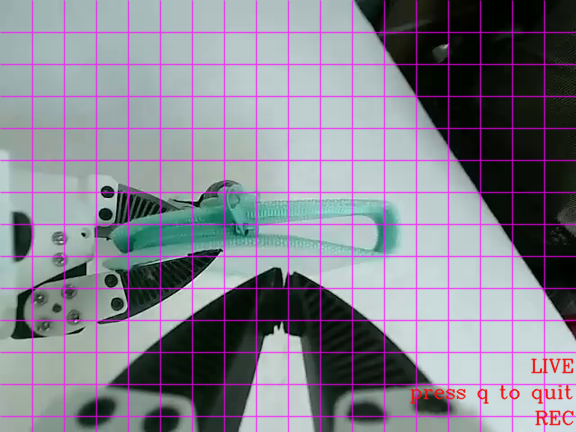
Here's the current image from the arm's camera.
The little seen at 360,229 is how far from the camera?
The little seen at 360,229 sits about 40.6cm away.

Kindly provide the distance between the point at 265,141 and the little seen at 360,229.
roughly 12.8cm

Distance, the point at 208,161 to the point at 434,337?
Approximately 27.9cm.

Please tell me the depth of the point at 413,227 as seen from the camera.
Looks like 42.3cm.

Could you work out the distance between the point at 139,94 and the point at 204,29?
Approximately 9.4cm.

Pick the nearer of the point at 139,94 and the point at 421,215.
The point at 139,94 is nearer.

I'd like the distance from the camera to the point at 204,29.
38.9cm or so.

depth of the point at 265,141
Somewhere near 38.7cm.

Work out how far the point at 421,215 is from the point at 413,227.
Approximately 1.7cm.

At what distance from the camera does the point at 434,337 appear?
Maybe 40.6cm.

